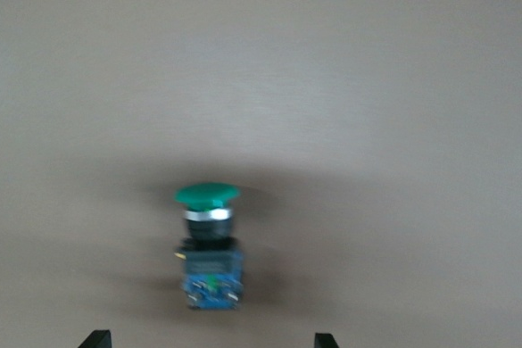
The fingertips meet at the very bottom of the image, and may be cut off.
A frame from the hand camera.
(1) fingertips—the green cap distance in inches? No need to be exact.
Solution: 3 inches
